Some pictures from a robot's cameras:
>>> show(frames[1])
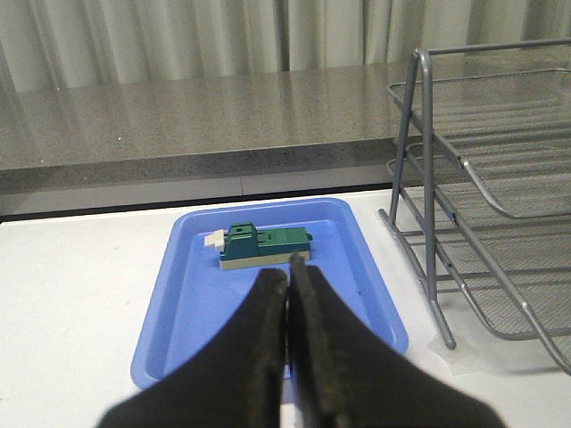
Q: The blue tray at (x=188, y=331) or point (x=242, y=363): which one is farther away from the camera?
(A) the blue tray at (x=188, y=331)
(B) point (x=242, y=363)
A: A
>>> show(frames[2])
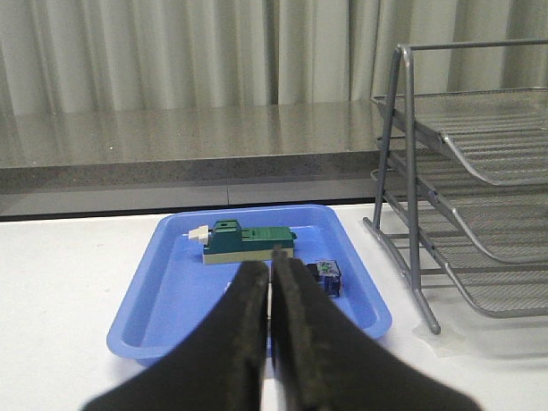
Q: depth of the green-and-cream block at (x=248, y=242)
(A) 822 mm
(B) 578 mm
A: B
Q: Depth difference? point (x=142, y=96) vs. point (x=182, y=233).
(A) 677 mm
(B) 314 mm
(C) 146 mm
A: A
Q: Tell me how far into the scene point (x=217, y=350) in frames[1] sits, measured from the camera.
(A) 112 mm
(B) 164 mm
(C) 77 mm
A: C
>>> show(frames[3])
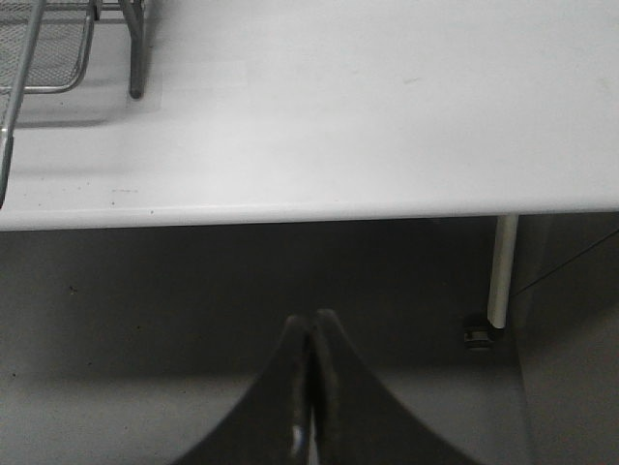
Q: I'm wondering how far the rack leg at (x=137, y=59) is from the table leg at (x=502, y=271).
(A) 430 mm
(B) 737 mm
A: B
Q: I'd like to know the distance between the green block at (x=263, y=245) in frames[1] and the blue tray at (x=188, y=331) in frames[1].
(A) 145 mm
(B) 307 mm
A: A
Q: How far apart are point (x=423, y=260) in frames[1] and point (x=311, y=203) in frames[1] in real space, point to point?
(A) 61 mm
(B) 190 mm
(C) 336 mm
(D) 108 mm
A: B
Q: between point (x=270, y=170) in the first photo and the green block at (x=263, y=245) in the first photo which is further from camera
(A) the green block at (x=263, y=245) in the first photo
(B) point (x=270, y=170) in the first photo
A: B
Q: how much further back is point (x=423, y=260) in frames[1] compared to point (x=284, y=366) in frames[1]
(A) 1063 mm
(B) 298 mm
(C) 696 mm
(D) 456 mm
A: D
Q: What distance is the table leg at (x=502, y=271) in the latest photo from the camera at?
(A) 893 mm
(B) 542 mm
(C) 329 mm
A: A
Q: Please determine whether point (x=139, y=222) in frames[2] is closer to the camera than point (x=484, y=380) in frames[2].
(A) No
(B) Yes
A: A
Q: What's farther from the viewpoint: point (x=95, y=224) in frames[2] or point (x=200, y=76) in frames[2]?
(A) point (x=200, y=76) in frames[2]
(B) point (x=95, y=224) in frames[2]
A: A
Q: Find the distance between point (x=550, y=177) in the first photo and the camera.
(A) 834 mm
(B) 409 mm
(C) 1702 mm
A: B
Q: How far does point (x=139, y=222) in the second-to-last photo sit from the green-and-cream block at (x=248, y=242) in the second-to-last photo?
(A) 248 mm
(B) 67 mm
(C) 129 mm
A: A
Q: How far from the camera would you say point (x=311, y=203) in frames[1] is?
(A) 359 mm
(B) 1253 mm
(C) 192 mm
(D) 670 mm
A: D
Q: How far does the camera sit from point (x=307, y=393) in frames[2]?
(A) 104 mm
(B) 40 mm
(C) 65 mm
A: C
